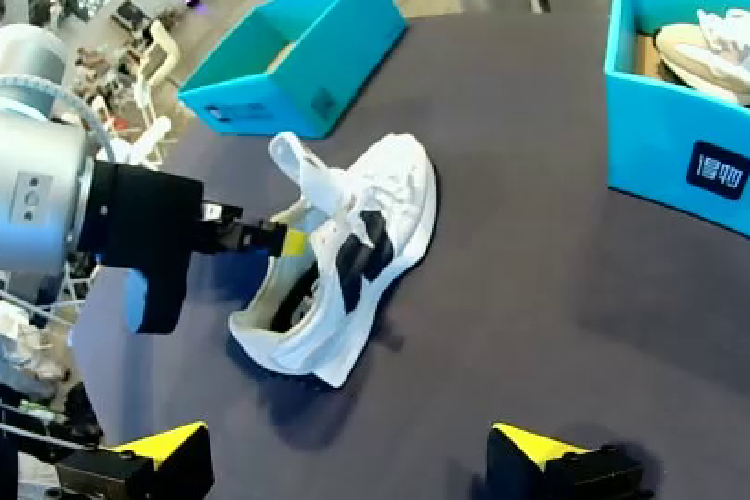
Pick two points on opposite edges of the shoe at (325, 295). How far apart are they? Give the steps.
Real span ≈ 22.4 cm
Endpoints: (307, 374), (358, 158)
Apparent span = √((358 − 307)² + (374 − 158)²) = 222 px
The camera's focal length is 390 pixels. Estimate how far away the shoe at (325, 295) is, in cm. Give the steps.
Depth = focal length × real span / apparent span = 390 × 22.4 / 222 = 39.4 cm
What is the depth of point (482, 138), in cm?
41.2
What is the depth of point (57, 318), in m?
2.14
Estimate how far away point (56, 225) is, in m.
0.16
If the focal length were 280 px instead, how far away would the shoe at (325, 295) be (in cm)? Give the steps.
Depth = focal length × real span / apparent span = 280 × 22.4 / 222 = 28.3 cm
